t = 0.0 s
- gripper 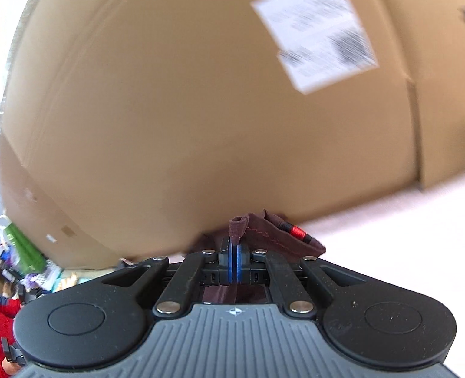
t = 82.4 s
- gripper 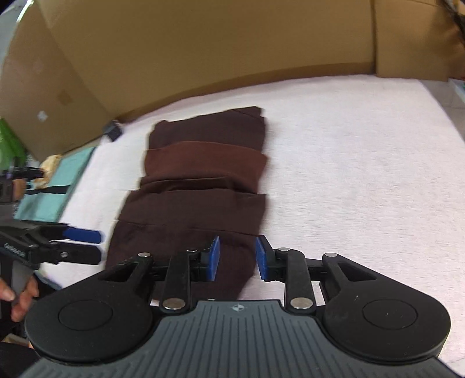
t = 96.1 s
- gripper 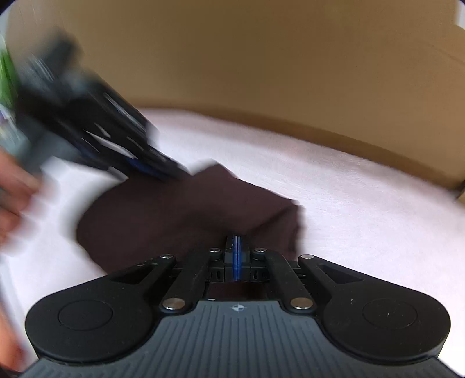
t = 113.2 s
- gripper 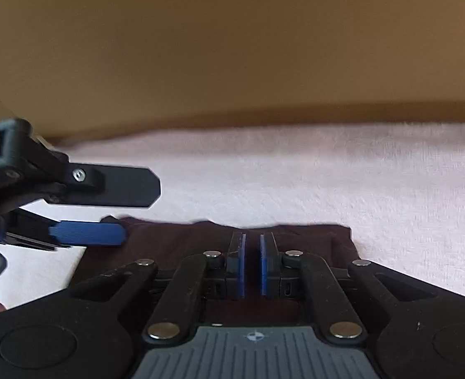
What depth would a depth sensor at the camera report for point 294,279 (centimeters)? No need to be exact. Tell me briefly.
10 cm from the camera.
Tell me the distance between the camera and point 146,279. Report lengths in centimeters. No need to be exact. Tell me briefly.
Roughly 8 cm.
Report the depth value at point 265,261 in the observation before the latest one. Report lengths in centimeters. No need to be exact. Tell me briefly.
Roughly 9 cm.
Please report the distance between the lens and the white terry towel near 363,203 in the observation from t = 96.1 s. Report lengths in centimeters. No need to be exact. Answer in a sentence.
I'd say 19 cm.
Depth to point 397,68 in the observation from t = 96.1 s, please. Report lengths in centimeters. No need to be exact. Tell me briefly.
Roughly 14 cm from the viewpoint.
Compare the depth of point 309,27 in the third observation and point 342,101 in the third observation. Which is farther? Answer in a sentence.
Point 342,101 in the third observation is further.
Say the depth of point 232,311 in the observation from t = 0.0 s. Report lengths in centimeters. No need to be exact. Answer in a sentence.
I'd estimate 6 cm.
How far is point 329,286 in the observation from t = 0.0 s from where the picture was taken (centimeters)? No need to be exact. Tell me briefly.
Somewhere near 7 cm.
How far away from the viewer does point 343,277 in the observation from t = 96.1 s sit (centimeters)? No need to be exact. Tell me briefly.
Looks like 7 cm.
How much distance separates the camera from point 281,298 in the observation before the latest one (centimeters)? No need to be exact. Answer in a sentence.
The camera is 6 cm from point 281,298 in the observation before the latest one.
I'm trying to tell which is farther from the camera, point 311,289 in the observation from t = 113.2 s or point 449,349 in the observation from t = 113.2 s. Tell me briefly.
Point 311,289 in the observation from t = 113.2 s, I'd say.
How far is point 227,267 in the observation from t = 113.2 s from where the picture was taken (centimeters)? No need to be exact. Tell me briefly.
10 cm, roughly.
